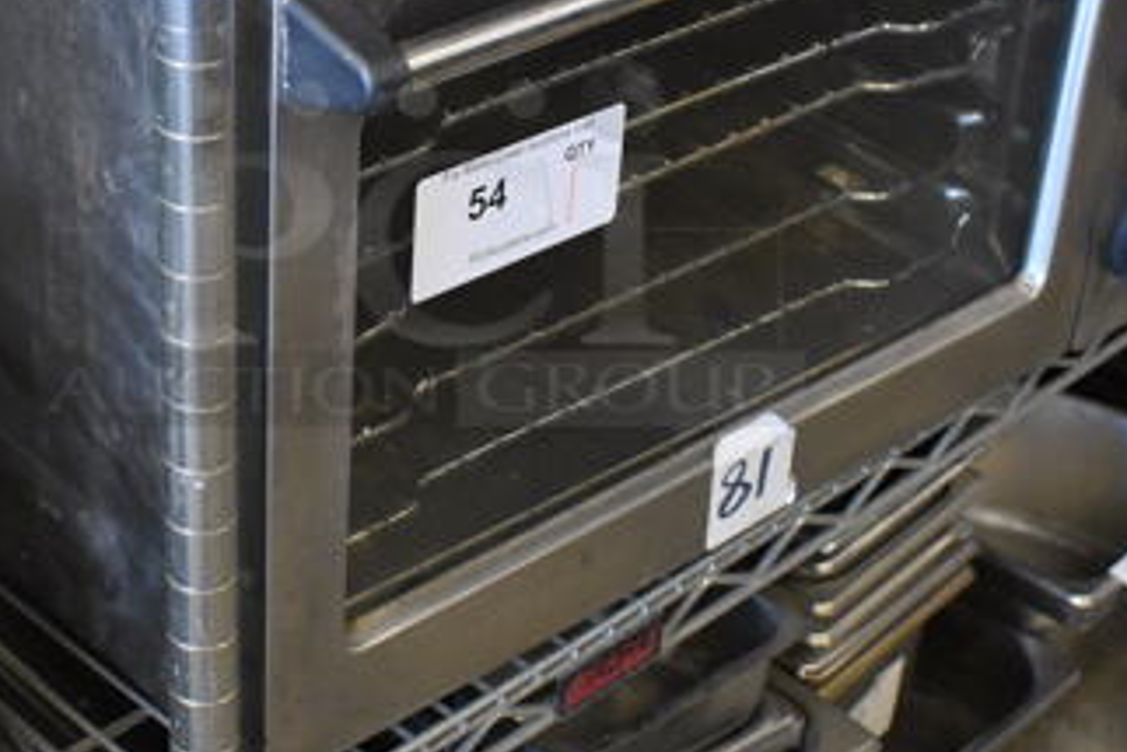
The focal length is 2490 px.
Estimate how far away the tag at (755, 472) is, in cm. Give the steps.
Endpoints: (780, 415), (706, 549)
True size ~ 6.7 cm
Size in the image = sqrt((780 - 706)**2 + (549 - 415)**2) = 153 px
Depth = focal length * true size / size in the image = 2490 * 6.7 / 153 = 109.0 cm
